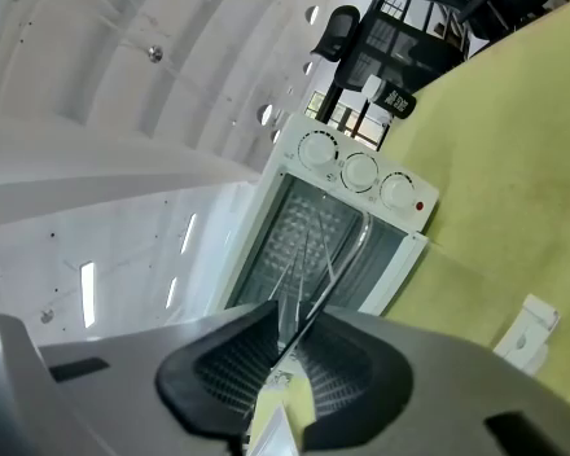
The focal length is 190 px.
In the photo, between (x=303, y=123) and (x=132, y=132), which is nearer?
(x=303, y=123)

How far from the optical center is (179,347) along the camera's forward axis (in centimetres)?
5.8

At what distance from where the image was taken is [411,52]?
0.615 meters

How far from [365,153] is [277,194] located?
5.55 inches

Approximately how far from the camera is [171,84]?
8.556ft

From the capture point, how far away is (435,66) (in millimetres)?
591

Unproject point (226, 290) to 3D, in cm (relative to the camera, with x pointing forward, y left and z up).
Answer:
(31.5, 9.8, -10.6)

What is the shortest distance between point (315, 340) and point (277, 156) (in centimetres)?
22.3

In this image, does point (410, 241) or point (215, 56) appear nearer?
point (410, 241)

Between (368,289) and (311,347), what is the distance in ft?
1.007

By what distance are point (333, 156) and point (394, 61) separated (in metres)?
0.911

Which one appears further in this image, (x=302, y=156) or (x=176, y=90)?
(x=176, y=90)

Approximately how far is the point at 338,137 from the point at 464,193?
0.684 ft

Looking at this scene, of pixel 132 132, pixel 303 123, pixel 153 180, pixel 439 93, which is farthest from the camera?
pixel 132 132

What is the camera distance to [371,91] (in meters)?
0.479

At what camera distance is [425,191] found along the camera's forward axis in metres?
0.253

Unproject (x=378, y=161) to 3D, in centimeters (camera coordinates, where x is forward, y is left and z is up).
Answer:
(24.6, -13.1, 9.1)

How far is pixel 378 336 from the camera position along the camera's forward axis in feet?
0.221

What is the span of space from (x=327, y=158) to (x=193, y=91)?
433.6 centimetres

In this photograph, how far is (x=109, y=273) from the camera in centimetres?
318.7

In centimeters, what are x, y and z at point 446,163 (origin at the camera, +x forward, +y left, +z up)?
(28.1, -29.2, 10.9)

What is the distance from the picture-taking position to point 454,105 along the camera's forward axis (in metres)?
0.284

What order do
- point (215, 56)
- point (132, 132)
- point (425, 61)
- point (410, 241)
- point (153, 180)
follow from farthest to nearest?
1. point (215, 56)
2. point (132, 132)
3. point (153, 180)
4. point (425, 61)
5. point (410, 241)
